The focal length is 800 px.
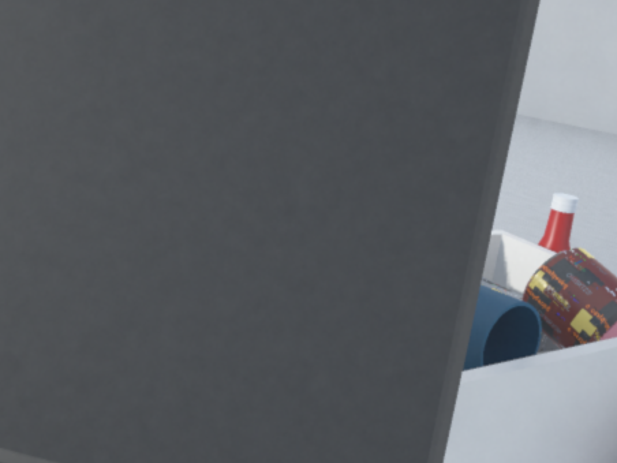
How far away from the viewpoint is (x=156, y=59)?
0.444 metres

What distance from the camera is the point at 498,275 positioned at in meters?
0.993

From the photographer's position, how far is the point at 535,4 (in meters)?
0.388

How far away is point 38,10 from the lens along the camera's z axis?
45.4 cm

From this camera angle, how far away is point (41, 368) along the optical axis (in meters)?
0.511

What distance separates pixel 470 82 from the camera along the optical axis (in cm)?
40.4

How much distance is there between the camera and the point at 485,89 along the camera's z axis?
1.323 ft

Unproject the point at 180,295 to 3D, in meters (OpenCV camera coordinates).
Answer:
(-0.074, 0.037, 0.475)

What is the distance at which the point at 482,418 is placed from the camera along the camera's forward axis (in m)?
0.591

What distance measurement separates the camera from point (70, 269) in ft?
1.604
